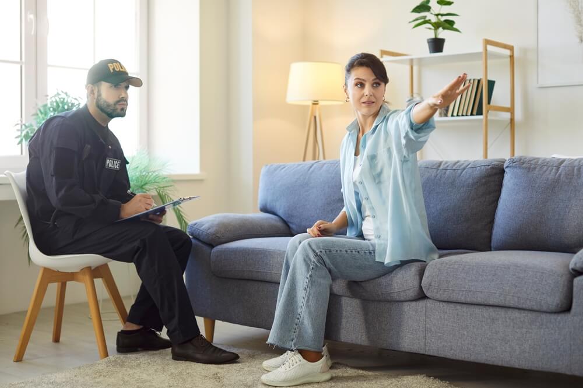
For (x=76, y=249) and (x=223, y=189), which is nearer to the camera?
(x=76, y=249)

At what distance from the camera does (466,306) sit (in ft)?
7.59

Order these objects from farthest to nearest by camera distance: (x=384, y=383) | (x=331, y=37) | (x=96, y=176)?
(x=331, y=37) → (x=96, y=176) → (x=384, y=383)

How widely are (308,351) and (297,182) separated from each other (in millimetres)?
1048

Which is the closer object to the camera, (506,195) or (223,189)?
(506,195)

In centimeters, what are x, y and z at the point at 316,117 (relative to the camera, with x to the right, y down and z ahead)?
(16, -50, 471)

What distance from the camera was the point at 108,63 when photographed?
2.97 m

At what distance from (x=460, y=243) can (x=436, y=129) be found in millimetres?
1803

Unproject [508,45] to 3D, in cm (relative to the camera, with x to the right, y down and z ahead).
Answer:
(122, -84, 407)

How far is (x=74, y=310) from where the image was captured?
3908 millimetres

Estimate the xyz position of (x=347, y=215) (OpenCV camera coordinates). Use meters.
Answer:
(0.21, 0.08, 2.69)

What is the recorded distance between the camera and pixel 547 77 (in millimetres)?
4039

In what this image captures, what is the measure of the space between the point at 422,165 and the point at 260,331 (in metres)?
1.11

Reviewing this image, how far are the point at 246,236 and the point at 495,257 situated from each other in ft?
3.76

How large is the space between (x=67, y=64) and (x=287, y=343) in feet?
8.61

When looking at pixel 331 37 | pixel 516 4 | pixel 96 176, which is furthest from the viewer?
pixel 331 37

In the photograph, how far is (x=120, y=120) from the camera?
463 centimetres

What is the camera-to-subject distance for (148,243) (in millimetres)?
2771

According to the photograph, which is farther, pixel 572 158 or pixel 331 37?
pixel 331 37

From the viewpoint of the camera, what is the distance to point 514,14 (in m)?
4.15

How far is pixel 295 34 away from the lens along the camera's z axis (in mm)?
5016

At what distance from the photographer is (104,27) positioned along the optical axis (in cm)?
452

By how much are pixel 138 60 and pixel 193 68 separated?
1.38ft
